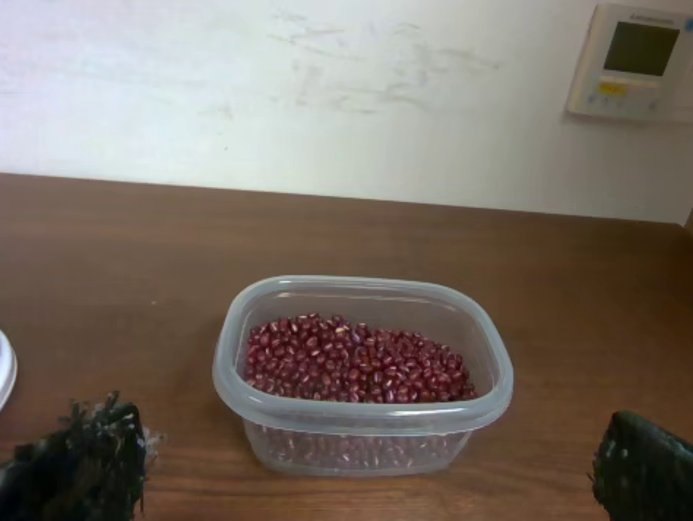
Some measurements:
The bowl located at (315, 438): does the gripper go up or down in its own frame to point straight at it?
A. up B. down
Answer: B.
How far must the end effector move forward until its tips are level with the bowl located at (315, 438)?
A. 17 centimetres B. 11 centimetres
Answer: B.
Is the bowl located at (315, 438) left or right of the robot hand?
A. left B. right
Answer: A.
